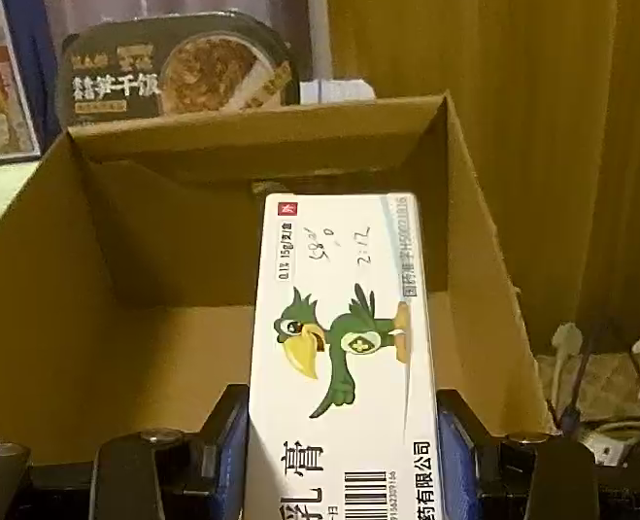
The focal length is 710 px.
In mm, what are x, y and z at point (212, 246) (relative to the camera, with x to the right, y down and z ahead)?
(-62, -8, 419)

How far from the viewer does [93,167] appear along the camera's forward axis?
15.33 inches

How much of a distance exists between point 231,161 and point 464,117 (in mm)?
430

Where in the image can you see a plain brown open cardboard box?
(112, 278)

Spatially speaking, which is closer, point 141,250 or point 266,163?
point 266,163

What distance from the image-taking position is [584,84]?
0.736 meters

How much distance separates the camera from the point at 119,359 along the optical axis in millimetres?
415

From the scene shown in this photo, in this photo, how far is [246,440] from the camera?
0.126m

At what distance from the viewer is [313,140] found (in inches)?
14.84

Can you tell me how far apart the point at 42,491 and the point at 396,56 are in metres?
0.677

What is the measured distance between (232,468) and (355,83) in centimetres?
62.7

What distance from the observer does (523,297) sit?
2.987ft

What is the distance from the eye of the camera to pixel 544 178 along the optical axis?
0.805 m

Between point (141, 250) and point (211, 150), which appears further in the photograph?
point (141, 250)

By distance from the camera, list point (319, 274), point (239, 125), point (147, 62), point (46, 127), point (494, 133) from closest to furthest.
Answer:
point (319, 274), point (239, 125), point (147, 62), point (46, 127), point (494, 133)

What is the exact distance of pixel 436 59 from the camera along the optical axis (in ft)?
2.343

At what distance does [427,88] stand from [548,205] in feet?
0.706

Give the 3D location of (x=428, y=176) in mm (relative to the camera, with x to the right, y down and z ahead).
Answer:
(58, -45, 389)
